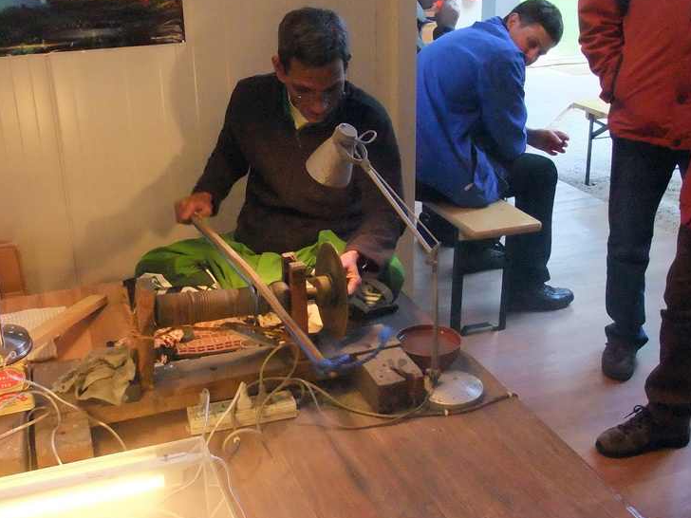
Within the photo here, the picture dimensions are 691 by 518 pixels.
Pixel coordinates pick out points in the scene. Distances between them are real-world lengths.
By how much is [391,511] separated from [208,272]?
1017 mm

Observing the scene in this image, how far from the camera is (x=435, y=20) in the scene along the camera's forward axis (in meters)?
4.73

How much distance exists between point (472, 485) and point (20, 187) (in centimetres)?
168

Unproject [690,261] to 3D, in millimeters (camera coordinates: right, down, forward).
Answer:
(836, 6, 1935)

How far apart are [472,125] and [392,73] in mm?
542

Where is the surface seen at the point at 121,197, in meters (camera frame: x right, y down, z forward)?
(-0.71, -0.19, 2.48)

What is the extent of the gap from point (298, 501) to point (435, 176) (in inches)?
72.1

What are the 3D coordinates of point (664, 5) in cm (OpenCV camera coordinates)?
(84, -67, 212)

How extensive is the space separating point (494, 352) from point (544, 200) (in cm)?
73

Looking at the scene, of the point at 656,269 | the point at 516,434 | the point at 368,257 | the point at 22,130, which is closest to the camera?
the point at 516,434

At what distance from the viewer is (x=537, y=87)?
23.5 feet

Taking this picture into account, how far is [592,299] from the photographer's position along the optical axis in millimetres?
3282

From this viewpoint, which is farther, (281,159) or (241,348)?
(281,159)

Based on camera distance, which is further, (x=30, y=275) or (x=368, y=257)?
(x=30, y=275)

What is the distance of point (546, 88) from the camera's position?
281 inches

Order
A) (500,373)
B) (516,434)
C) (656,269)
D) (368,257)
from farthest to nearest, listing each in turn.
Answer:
(656,269), (500,373), (368,257), (516,434)

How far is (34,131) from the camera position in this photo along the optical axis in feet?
7.62

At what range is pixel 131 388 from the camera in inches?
60.0

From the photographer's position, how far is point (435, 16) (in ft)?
15.5

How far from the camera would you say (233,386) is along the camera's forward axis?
1587 millimetres

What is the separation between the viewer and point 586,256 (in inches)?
147

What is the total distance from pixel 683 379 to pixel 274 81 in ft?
4.46

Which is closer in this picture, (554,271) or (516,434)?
(516,434)
